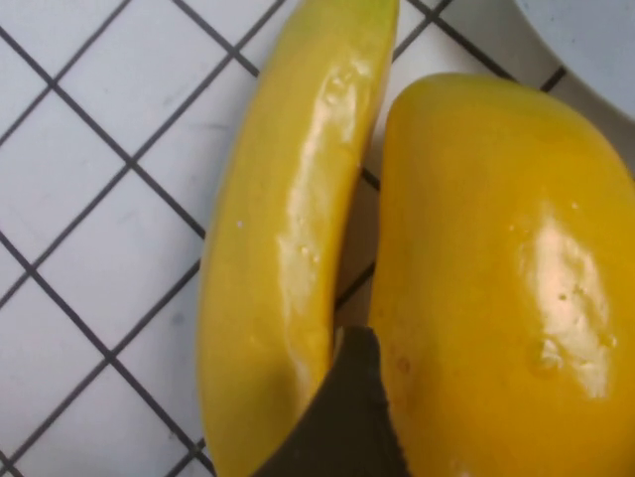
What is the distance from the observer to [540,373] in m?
0.101

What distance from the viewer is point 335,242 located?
0.146m

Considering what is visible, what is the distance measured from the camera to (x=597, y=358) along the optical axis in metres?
0.101

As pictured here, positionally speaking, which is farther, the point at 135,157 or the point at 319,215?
the point at 135,157

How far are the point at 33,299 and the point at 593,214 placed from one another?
16.9cm

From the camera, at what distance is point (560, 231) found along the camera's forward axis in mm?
105

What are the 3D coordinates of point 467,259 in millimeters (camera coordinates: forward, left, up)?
(110, -28, -2)

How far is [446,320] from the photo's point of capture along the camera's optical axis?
0.357 ft

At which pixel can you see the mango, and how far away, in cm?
(496, 299), 10.6 cm

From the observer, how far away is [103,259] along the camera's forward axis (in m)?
0.194

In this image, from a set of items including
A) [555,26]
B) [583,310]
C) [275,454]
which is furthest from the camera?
[555,26]

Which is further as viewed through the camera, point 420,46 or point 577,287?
point 420,46

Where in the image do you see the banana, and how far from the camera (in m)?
[283,249], 0.142 m

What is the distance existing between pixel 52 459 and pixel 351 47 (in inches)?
6.10

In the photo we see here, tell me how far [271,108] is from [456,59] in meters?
0.063

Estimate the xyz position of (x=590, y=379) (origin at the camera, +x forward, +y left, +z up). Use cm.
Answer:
(10.0, -4.6, -2.2)

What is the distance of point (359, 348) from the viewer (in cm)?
10.2

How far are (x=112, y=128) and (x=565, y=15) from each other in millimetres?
142

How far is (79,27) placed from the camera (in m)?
0.203
